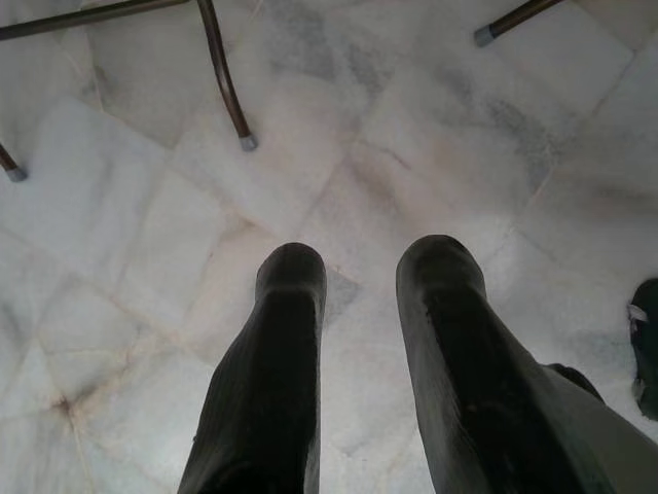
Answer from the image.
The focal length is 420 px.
Checking: how far is the spot at [359, 86] from my camera right now, in millimetres? Digits only. 648
camera to the spot at [16, 234] distance pls
Give it in millimetres. Digits only. 762
Find the depth of the spot at [68, 355]. Give it in millimetres. Digits only. 736
In this picture, how far from the camera is the spot at [295, 105], in millimetres? Digits only. 665
How far away from the viewer does the spot at [257, 245] sit, in millimetres? Digits only. 668
In this picture, how far from the camera is the spot at [315, 134], in millimetres? Digits only. 658
Depth reading at the spot at [78, 104], in millimetres? Digits only. 754
